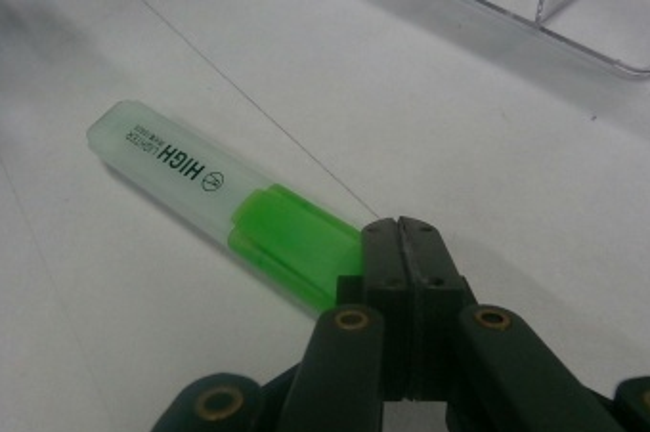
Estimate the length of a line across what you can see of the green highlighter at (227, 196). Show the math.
Real size ~ 2.3 cm
Edge pixels: (204, 230), (248, 167)
Size in the image = sqrt((248 - 204)**2 + (230 - 167)**2) = 77 px
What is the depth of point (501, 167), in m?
0.125
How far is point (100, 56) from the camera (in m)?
0.192
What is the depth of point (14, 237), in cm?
14.8
